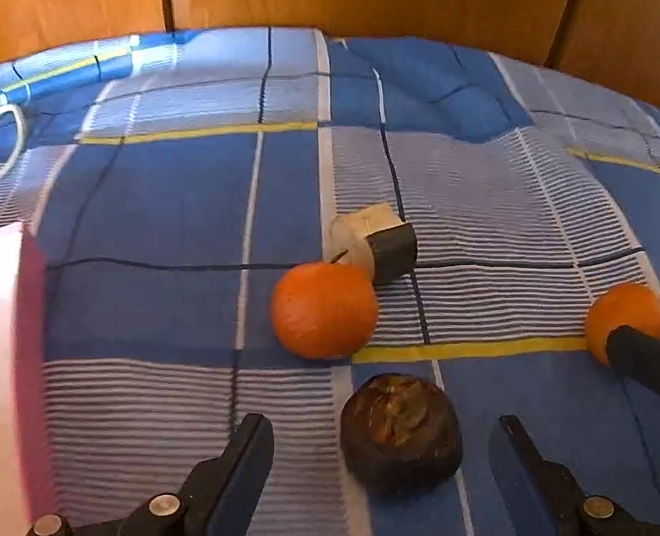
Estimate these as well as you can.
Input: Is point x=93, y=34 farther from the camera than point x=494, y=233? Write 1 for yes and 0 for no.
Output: 1
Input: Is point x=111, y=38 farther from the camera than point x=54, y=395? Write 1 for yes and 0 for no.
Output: 1
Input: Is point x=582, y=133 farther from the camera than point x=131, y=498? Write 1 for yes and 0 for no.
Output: 1
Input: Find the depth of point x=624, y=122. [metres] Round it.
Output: 0.32
